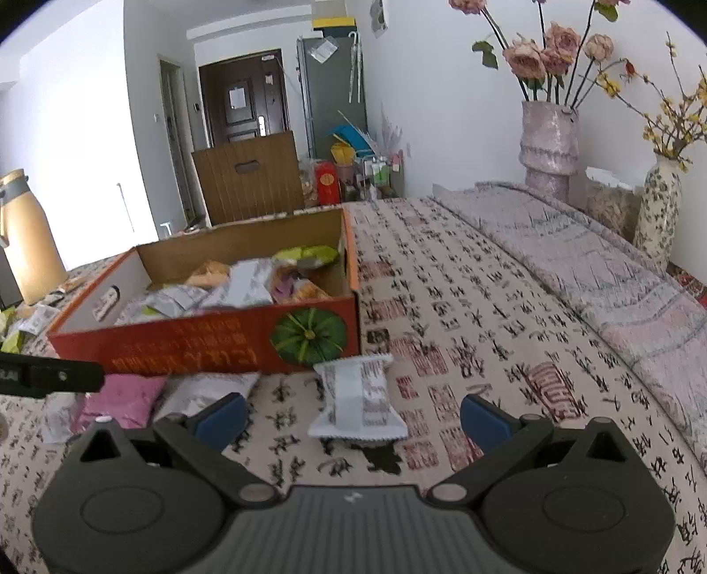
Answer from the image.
Operator: Next, the distance between the grey fridge at (x=332, y=88) and the surface at (x=156, y=218).
(A) 0.964 meters (B) 1.961 meters
Robot: B
Operator: The surface at (x=424, y=307) or the grey fridge at (x=332, y=88), farther from camera?
(A) the grey fridge at (x=332, y=88) (B) the surface at (x=424, y=307)
Robot: A
Operator: What distance separates the surface at (x=151, y=278) from the camera?
(A) 0.444 meters (B) 0.750 meters
Robot: A
Operator: Quick one: depth of the surface at (x=156, y=218)?
(A) 8.845 meters (B) 4.644 meters (C) 1.281 meters (D) 2.439 meters
Robot: D
